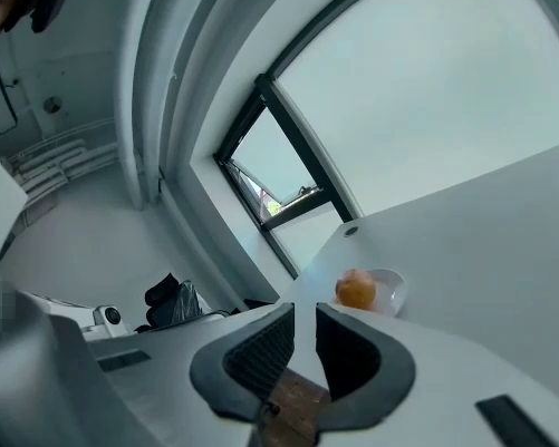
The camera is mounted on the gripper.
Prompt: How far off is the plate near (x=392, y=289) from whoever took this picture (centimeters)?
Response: 25.0 cm

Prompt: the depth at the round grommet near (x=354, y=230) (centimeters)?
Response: 59.9 cm

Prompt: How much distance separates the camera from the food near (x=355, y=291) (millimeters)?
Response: 250 mm

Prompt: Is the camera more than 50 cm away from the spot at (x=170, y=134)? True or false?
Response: true

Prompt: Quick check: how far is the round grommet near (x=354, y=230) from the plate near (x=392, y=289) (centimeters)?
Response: 37.1 cm

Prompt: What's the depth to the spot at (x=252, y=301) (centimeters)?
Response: 218.2 cm

